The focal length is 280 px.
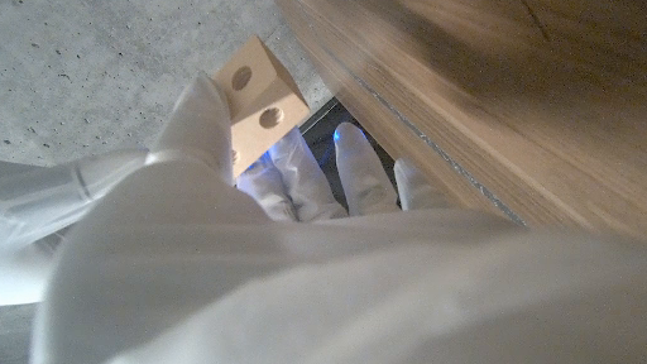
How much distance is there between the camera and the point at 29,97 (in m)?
0.53

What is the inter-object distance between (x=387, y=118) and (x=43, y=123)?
664mm

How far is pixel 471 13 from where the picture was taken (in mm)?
137

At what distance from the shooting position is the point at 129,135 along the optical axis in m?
0.65

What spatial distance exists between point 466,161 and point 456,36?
129mm

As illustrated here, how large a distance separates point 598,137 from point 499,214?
0.17 meters

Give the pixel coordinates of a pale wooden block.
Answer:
(254, 92)

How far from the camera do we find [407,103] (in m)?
0.30

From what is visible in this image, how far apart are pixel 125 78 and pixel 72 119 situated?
0.440 ft

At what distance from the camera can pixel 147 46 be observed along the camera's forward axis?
1.853ft

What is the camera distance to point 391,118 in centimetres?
39.4

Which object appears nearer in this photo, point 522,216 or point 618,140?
point 618,140

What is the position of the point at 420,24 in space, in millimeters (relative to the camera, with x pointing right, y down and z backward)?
(60, -90, -182)

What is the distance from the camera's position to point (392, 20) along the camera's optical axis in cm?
21.1

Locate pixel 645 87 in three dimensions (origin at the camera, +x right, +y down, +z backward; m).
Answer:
(0.102, -0.027, -0.092)

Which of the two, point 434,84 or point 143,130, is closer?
point 434,84

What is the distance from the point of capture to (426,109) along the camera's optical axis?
0.863 ft

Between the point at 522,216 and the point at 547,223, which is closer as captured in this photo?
the point at 547,223
